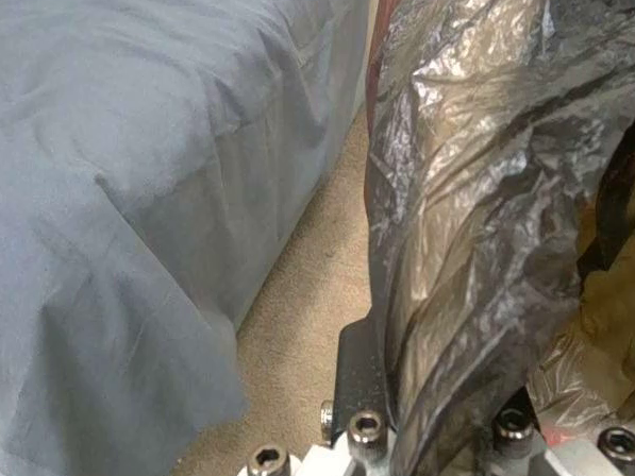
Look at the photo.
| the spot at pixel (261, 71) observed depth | 20.6 inches |
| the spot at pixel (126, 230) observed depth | 14.4 inches |
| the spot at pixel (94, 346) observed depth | 13.8 inches |
